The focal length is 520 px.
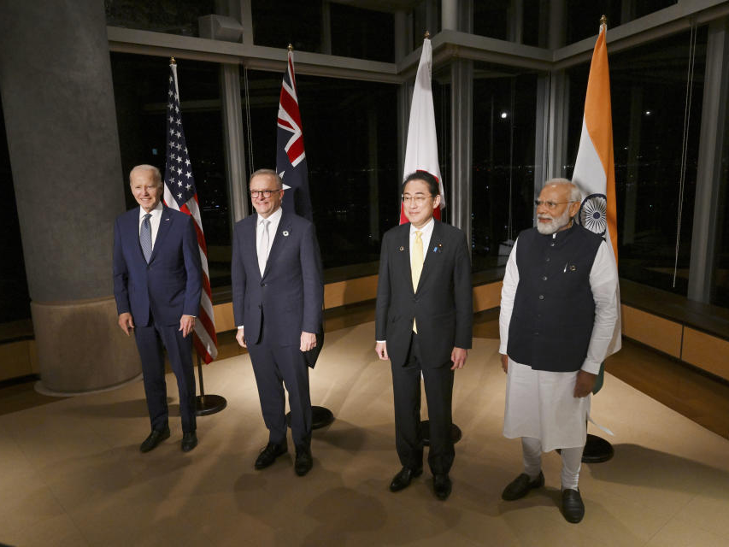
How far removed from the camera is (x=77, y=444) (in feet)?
11.3

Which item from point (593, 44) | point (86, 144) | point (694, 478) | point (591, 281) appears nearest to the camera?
point (591, 281)

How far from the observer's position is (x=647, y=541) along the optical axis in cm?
230

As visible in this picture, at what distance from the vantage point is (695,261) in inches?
192

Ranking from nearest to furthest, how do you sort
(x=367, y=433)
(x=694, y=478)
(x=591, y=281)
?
(x=591, y=281), (x=694, y=478), (x=367, y=433)

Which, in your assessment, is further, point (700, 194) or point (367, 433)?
point (700, 194)

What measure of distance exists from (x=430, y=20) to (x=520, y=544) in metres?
6.15

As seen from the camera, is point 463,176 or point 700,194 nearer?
point 700,194

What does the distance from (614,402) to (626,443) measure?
608mm

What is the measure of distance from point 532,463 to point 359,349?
8.97 feet

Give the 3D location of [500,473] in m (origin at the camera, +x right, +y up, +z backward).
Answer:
(0.76, -1.12, -2.89)

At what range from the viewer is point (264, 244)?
2.86 meters

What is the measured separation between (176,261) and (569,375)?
2268 millimetres

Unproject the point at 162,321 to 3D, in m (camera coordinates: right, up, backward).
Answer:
(-1.21, -0.29, -3.18)

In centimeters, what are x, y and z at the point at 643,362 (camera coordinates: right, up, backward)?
(249, -80, -456)

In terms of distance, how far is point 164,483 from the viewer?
2.94 metres

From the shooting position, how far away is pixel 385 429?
3493mm

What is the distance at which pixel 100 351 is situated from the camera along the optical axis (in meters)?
4.28

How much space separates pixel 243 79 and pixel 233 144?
2.44 ft

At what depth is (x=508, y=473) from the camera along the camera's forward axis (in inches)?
114

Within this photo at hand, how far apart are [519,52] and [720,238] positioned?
299 cm

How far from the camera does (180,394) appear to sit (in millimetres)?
3313

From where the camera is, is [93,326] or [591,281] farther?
[93,326]
